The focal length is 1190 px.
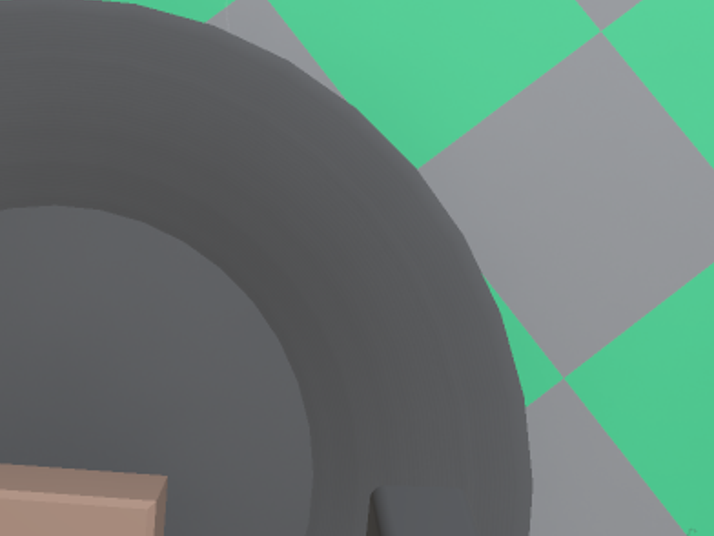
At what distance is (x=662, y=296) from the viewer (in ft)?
0.868

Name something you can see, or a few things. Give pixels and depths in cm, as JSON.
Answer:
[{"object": "plate", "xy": [39, 325], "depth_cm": 24.4}]

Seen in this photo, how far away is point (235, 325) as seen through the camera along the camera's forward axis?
0.249 metres

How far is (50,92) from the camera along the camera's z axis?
9.47 inches

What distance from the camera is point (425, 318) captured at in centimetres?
24.4

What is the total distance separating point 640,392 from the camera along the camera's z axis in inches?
10.31

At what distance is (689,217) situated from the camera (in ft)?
0.875

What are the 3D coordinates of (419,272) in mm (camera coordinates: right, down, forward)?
(12, 1, 244)

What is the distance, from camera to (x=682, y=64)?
27.0cm

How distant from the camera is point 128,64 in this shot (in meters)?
0.241

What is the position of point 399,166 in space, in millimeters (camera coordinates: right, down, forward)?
(8, -21, 243)
